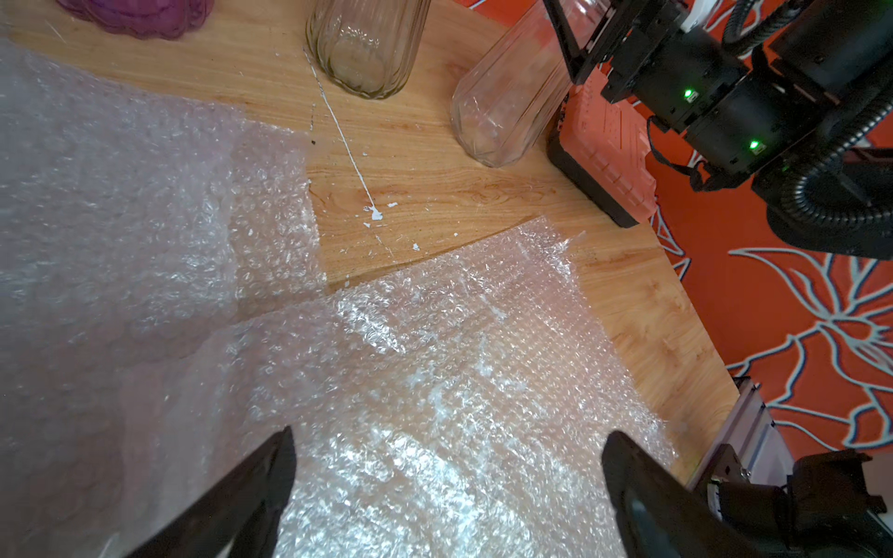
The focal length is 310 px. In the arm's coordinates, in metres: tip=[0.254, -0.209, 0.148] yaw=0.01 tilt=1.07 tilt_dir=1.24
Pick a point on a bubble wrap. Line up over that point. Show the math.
Bubble wrap: at (448, 384)
Where the gripper would land: (343, 452)
Error right in the picture ≈ 0.073 m
Error up in the picture ≈ 0.043 m
Picture right, in the arm's axes = (cos(yaw), sin(yaw)) = (cos(0.01), sin(0.01)) = (1.000, 0.010)
Picture up, in the arm's axes = (-sin(yaw), cos(yaw)) = (-0.010, 1.000)
Move = error right × picture right + error up × picture up = 0.073 × (1.000, 0.010) + 0.043 × (-0.010, 1.000) = (0.073, 0.044) m
Goal = tip + move = (0.254, -0.209) + (0.073, 0.044) = (0.327, -0.165) m
Length of the move = √(0.073² + 0.044²) = 0.085 m
Lined up before the move (within 0.02 m)? 0.085 ≥ 0.02, so no
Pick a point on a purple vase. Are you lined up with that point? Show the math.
Purple vase: at (181, 20)
Where the gripper would land: (343, 452)
Error right in the picture ≈ -0.160 m
Error up in the picture ≈ 0.252 m
Picture right, in the arm's axes = (cos(yaw), sin(yaw)) = (cos(0.01), sin(0.01)) = (1.000, 0.010)
Picture up, in the arm's axes = (-sin(yaw), cos(yaw)) = (-0.010, 1.000)
Move = error right × picture right + error up × picture up = -0.160 × (1.000, 0.010) + 0.252 × (-0.010, 1.000) = (-0.163, 0.250) m
Goal = tip + move = (0.254, -0.209) + (-0.163, 0.250) = (0.091, 0.041) m
Length of the move = √((-0.163)² + 0.250²) = 0.298 m
Lined up (within 0.02 m)? 0.298 ≥ 0.02, so no
